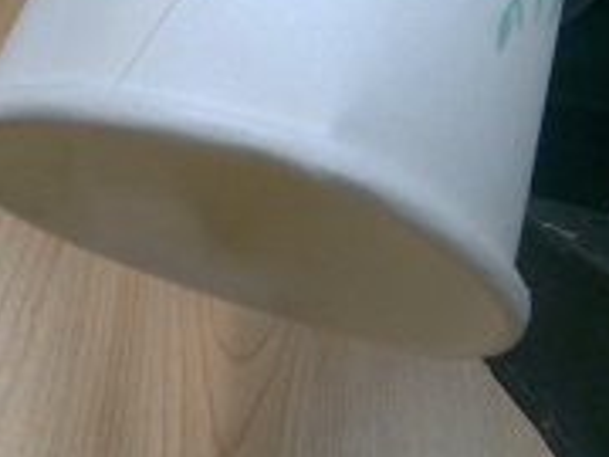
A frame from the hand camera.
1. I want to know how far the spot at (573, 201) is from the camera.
The camera is 41.8 centimeters from the spot at (573, 201).
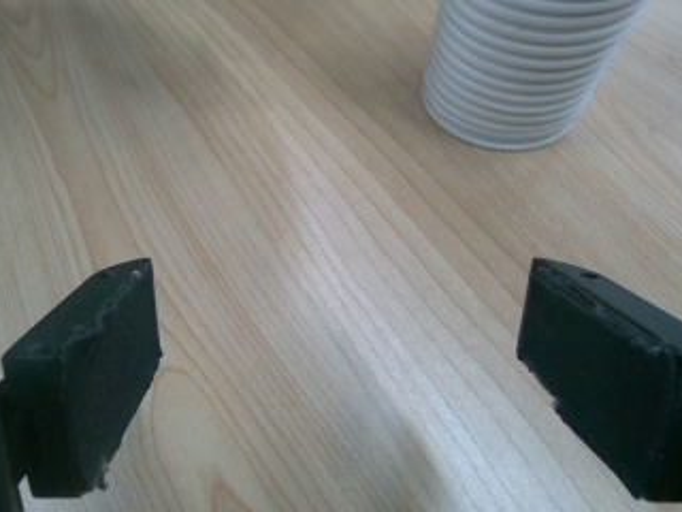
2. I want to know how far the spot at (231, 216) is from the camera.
The camera is 19.2 centimeters from the spot at (231, 216).
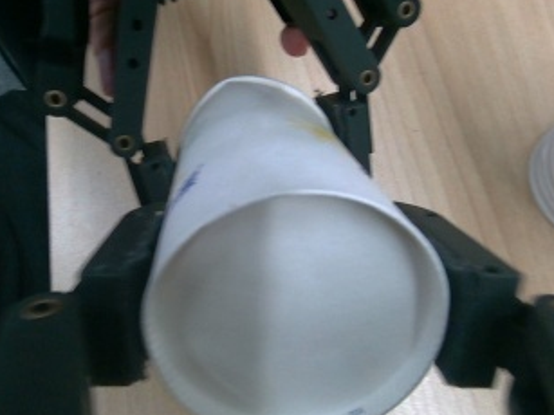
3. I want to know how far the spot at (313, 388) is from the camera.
The camera is 7.8 centimeters from the spot at (313, 388).
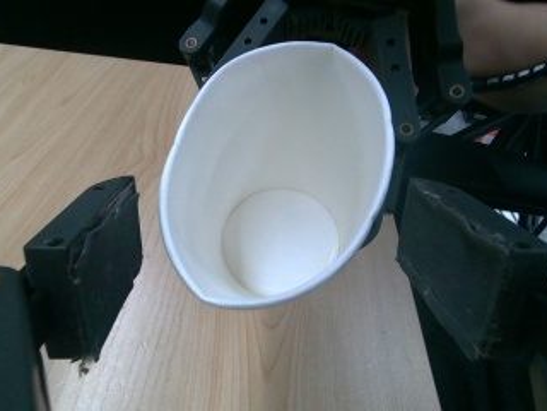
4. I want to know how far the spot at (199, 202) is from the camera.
The camera is 12.3 centimeters from the spot at (199, 202).
